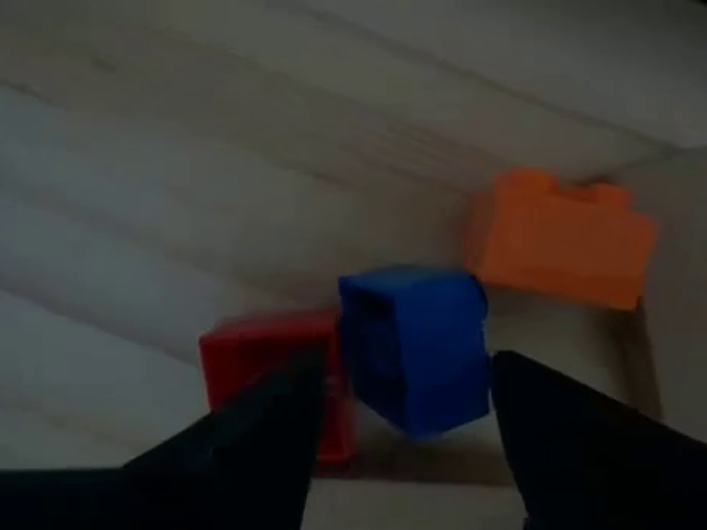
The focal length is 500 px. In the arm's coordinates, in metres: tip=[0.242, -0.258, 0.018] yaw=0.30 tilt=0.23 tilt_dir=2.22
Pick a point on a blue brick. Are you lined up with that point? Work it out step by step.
Blue brick: pixel (412, 348)
Spot straight below the gripper: (415, 365)
Offset right in the image ~ 0.000 m
Offset up in the image ~ 0.006 m
Image right, in the arm's axes = (cos(yaw), sin(yaw)) = (cos(0.30), sin(0.30)) = (0.955, 0.296)
Image up, in the arm's axes = (-sin(yaw), cos(yaw)) = (-0.296, 0.955)
Move = offset right * image right + offset up * image up = 0.000 * (0.955, 0.296) + 0.006 * (-0.296, 0.955) = (-0.002, 0.006) m
Target = tip + move = (0.242, -0.258) + (-0.002, 0.006) = (0.240, -0.252) m
Length of the move = sqrt((-0.002)**2 + 0.006**2) = 0.006 m
Lined up (within 0.02 m)? 0.006 < 0.02, so yes
